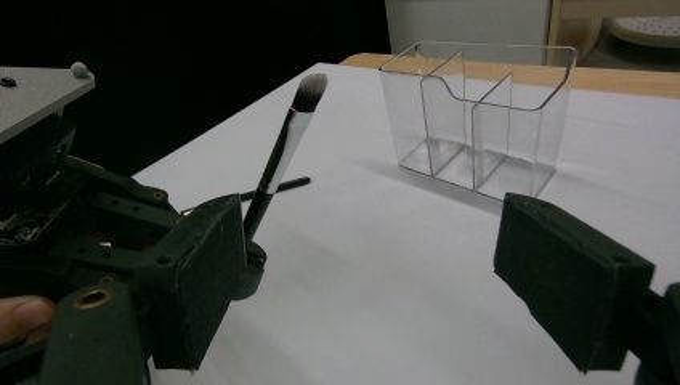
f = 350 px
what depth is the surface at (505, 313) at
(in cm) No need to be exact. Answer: 21 centimeters
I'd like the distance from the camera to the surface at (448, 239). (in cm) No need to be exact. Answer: 26 centimeters
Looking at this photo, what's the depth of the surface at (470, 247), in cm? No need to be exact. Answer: 25 centimeters
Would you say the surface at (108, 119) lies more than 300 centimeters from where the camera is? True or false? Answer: False
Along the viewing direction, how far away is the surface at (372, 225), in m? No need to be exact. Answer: 0.30 meters
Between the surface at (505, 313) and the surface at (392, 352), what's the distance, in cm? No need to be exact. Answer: 7 centimeters
